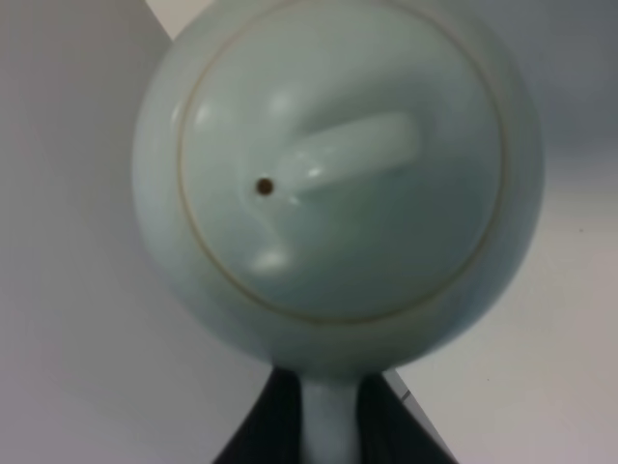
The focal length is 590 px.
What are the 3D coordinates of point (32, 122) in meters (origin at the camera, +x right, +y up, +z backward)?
(-0.166, 0.064, -0.356)

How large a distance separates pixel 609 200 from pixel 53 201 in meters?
0.31

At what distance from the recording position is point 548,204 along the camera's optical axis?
0.18 metres

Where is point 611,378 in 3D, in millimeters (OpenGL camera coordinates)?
(107, -53, -209)

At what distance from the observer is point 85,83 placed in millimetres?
359

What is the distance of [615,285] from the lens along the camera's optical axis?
0.597ft

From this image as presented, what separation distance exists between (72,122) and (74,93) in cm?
1.7

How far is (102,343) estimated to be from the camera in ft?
1.28

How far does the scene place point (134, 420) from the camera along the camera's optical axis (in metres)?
0.40

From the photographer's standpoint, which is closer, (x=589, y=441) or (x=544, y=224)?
(x=544, y=224)

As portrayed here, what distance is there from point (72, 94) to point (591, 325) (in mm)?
308

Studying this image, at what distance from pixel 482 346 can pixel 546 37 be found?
0.461ft

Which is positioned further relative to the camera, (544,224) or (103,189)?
(103,189)

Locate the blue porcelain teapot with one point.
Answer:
(338,185)

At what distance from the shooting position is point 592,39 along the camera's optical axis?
0.460 ft

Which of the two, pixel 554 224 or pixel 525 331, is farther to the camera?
pixel 525 331

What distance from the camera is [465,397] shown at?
28.3 cm

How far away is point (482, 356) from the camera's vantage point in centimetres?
25.3
